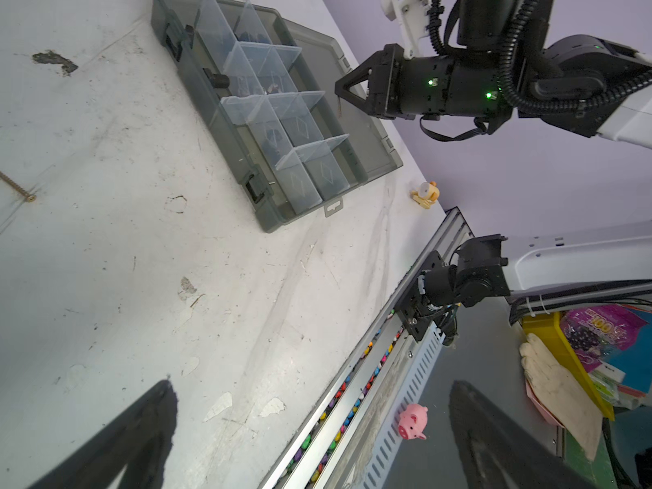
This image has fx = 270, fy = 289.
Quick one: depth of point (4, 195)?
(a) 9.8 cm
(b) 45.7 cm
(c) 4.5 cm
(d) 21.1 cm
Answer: d
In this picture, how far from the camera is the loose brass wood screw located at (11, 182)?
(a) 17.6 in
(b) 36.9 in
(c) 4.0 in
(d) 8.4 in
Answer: d
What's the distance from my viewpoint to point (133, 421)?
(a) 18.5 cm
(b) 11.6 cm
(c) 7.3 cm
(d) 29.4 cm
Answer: c
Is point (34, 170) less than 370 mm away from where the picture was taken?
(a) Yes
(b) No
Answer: a
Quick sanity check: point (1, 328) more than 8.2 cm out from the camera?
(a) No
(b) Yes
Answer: b
